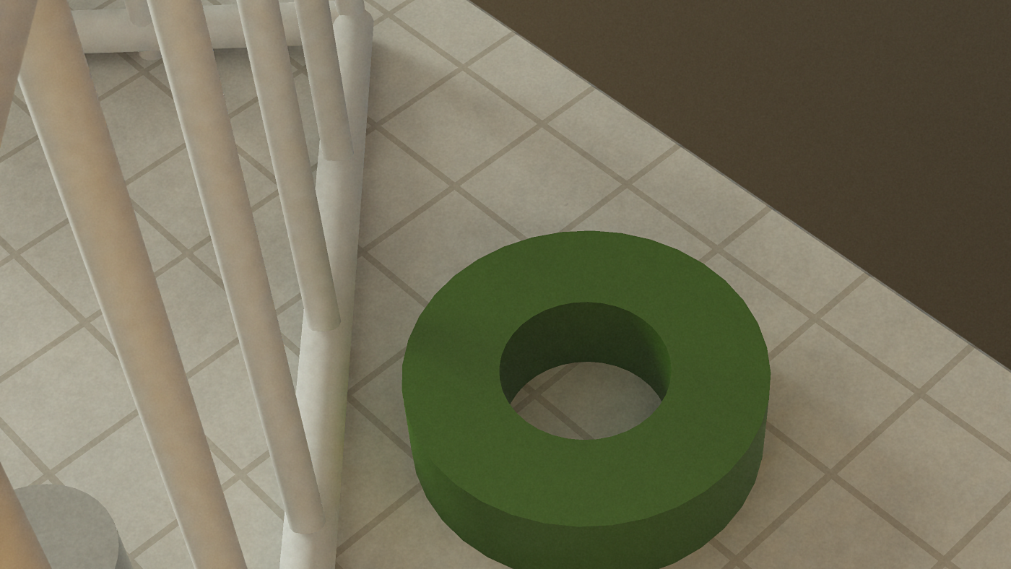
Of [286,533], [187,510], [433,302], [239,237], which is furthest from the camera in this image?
[433,302]

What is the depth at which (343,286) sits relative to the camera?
1.157ft

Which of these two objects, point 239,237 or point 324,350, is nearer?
point 239,237

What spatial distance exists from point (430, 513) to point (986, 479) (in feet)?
0.343

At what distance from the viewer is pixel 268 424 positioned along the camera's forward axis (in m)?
0.289

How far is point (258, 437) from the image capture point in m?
0.343

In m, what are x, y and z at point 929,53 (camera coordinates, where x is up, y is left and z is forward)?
(0.095, -0.174, 0.718)

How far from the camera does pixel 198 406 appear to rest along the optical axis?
13.71 inches

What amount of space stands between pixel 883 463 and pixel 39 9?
0.706 ft

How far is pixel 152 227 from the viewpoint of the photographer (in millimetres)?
380

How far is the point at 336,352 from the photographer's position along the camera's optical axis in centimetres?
34.2

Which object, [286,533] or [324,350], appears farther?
[324,350]

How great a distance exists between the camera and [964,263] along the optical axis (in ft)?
2.556

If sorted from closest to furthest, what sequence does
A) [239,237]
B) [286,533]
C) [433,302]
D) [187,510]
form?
[187,510], [239,237], [286,533], [433,302]

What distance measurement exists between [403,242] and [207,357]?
49 millimetres

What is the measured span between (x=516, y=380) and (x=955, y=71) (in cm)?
42.4

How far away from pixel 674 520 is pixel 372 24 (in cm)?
15.4

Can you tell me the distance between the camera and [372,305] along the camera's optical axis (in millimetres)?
363

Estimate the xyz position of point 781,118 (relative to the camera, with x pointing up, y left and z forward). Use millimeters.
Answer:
(78, -129, 820)

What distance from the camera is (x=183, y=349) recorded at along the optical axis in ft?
1.174

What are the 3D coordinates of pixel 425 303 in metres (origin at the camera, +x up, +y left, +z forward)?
(-0.004, 0.016, 0.362)

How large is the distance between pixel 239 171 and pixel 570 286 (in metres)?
0.107
